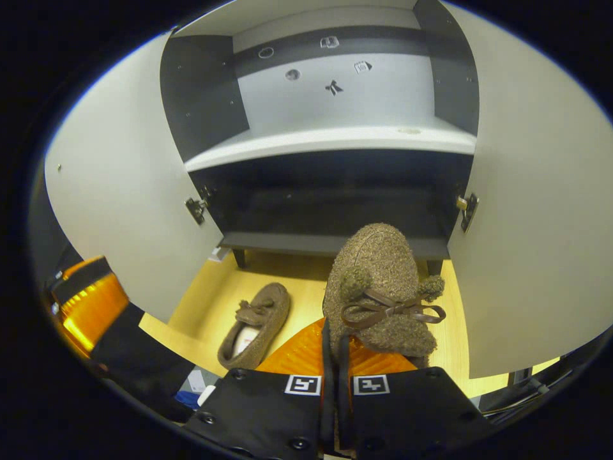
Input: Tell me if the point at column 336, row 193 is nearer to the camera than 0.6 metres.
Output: Yes
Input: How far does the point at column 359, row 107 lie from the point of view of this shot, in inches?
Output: The camera is 15.6 inches from the point at column 359, row 107.
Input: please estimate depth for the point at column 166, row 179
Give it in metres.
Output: 0.289 metres or so.
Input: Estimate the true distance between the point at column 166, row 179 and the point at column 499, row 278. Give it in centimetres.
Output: About 49.3 centimetres apart.
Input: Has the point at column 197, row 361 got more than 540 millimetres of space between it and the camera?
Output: No
